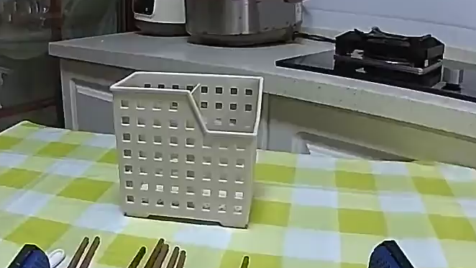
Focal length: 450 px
Q: To push the rice cooker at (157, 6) off the farther of the photo's left and right edges, which side of it do I poke, right or left? Answer in JSON.
A: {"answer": "left"}
Q: Is the rice cooker's pixel x-coordinate greater than half the image width? Answer in JSON.
A: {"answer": "no"}
